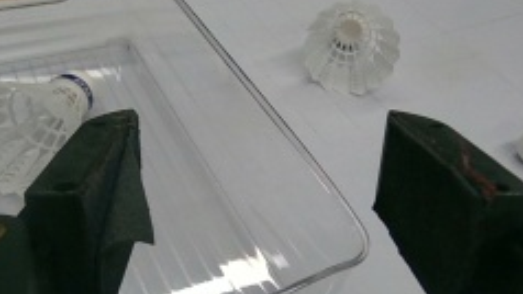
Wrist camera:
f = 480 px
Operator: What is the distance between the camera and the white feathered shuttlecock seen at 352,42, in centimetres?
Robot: Approx. 32.4 centimetres
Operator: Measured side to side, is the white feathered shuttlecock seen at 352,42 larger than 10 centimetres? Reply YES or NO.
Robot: NO
